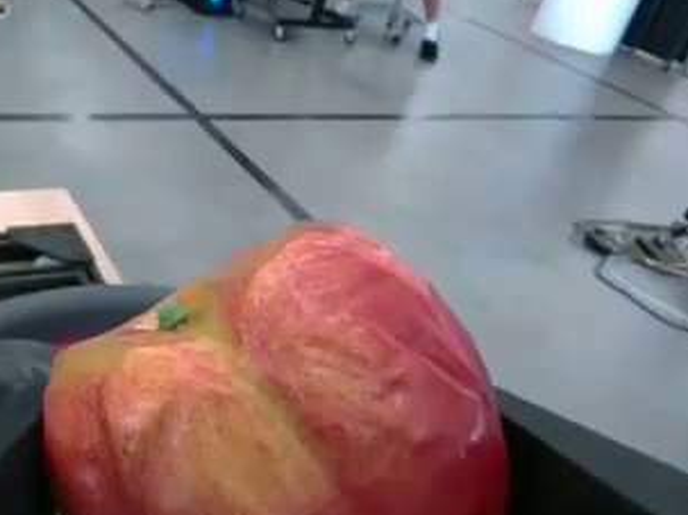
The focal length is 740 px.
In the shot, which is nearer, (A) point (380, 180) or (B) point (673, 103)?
(A) point (380, 180)

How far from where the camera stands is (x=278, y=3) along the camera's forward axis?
4.805 metres

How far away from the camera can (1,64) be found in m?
3.164

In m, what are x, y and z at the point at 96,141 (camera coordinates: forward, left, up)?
(2.762, 0.966, 0.456)

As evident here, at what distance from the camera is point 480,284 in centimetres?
263.1

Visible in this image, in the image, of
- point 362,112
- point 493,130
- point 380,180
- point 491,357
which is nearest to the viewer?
point 491,357

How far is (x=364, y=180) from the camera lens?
10.221ft

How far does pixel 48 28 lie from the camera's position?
373.0 centimetres

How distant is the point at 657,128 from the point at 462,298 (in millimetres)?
2998

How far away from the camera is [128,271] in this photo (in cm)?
209.5

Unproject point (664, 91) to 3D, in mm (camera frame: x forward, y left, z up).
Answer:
(5763, -2205, 1165)

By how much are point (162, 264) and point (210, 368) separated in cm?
216.4

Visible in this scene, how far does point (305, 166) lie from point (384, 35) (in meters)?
2.496

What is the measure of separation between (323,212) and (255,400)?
2.696 metres

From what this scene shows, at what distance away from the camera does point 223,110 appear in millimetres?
3334

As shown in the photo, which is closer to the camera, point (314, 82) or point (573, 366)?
point (573, 366)

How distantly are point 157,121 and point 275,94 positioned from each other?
781 millimetres

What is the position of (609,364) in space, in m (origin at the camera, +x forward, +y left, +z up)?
(2.440, -0.794, -0.332)

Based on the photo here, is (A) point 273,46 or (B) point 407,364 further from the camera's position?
(A) point 273,46

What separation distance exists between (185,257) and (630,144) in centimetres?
309.9

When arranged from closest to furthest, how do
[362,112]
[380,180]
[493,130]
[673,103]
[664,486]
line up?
[664,486] < [380,180] < [362,112] < [493,130] < [673,103]

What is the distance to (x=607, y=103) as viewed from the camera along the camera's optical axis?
514.6 cm

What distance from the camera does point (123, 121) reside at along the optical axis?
2.993 m
